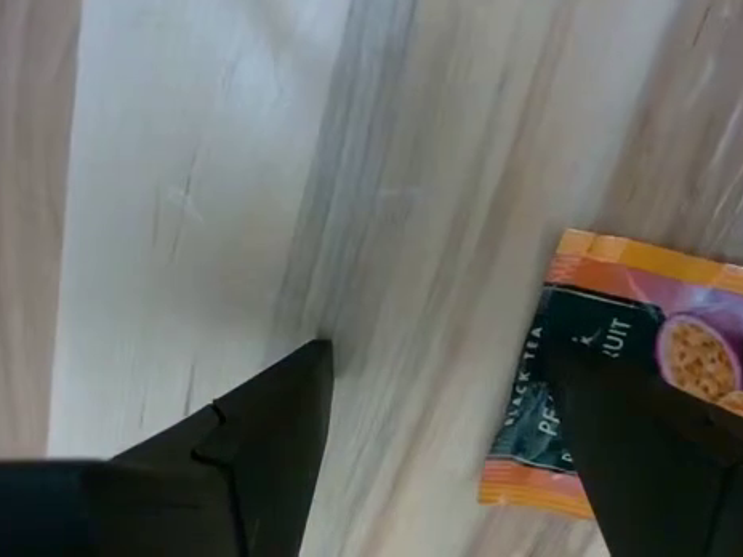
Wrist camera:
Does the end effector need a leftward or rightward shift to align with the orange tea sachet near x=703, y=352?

right

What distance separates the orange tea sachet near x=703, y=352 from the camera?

10.2 cm

